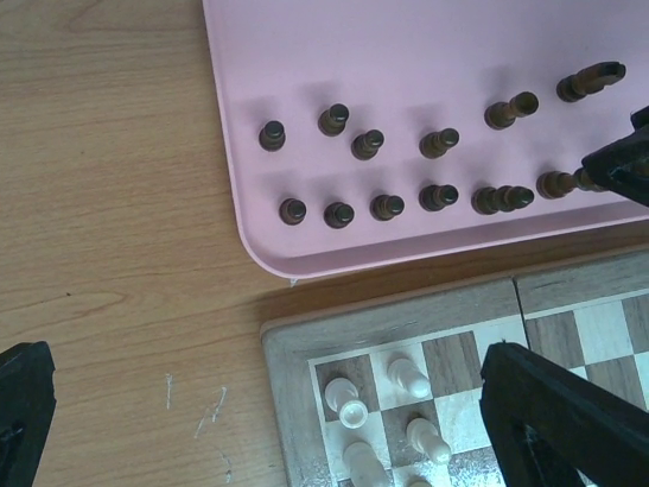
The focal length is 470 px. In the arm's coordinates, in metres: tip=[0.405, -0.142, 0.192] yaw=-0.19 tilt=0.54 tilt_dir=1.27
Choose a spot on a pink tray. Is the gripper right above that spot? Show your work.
Pink tray: at (413, 20)
Spot straight below the gripper: (249, 296)
Error right in the image ≈ 0.103 m
Error up in the image ≈ 0.168 m
Image right, in the arm's axes = (cos(yaw), sin(yaw)) = (cos(-0.19), sin(-0.19)) = (0.982, -0.189)
Image up, in the arm's axes = (-sin(yaw), cos(yaw)) = (0.189, 0.982)
Move = error right × image right + error up × image up = 0.103 × (0.982, -0.189) + 0.168 × (0.189, 0.982) = (0.133, 0.146) m
Goal = tip + move = (0.405, -0.142) + (0.133, 0.146) = (0.538, 0.004) m
Distance to move = √(0.133² + 0.146²) = 0.197 m
Lined up (within 0.02 m)? 0.197 ≥ 0.02, so no
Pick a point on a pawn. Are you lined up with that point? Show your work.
Pawn: at (424, 436)
Spot straight below the gripper: (249, 296)
Error right in the image ≈ 0.087 m
Error up in the image ≈ -0.068 m
Image right, in the arm's axes = (cos(yaw), sin(yaw)) = (cos(-0.19), sin(-0.19)) = (0.982, -0.189)
Image up, in the arm's axes = (-sin(yaw), cos(yaw)) = (0.189, 0.982)
Move = error right × image right + error up × image up = 0.087 × (0.982, -0.189) + (-0.068) × (0.189, 0.982) = (0.073, -0.083) m
Goal = tip + move = (0.405, -0.142) + (0.073, -0.083) = (0.478, -0.225) m
Distance to move = √(0.073² + (-0.083)²) = 0.111 m
Lined up (within 0.02 m)? 0.111 ≥ 0.02, so no
